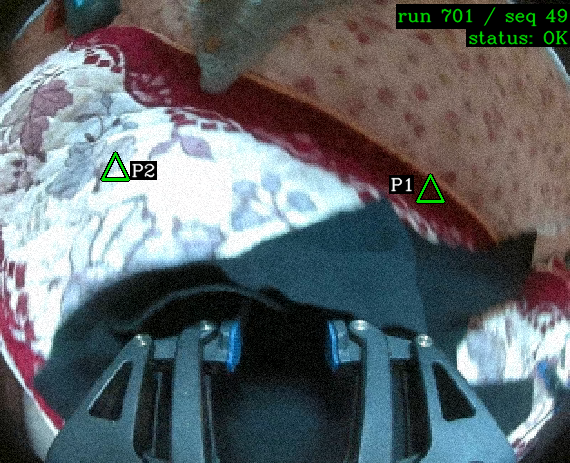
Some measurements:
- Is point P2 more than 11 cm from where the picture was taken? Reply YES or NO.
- YES.
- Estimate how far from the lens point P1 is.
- Approximately 26.9 cm.
